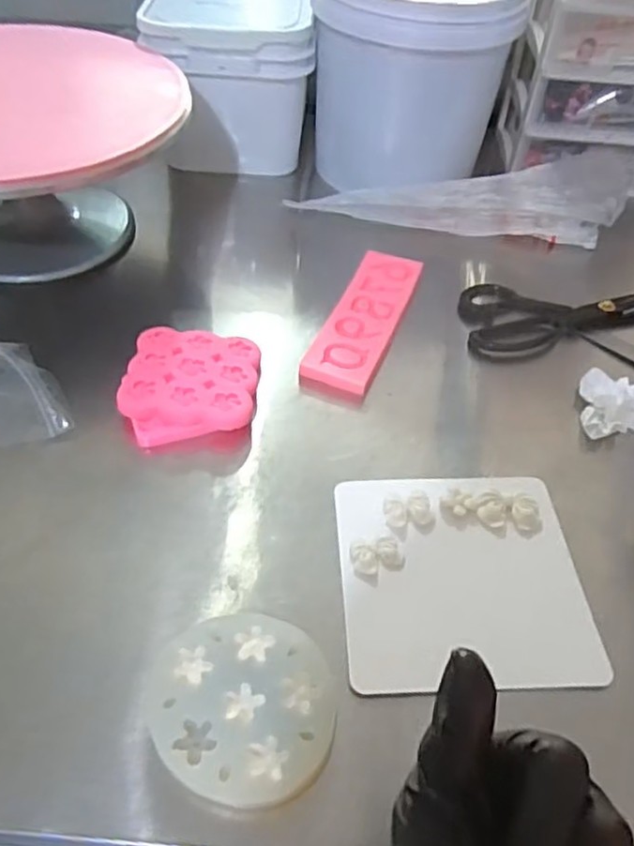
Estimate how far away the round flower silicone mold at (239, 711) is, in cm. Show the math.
Opposite edges: (243, 612), (243, 809)
Real size ~ 10.2 cm
Size in the image = 809 - 612 = 197 px
Focal length ~ 670 px
Distance from the camera = focal length * real size / size in the image = 670 * 10.2 / 197 = 34.7 cm
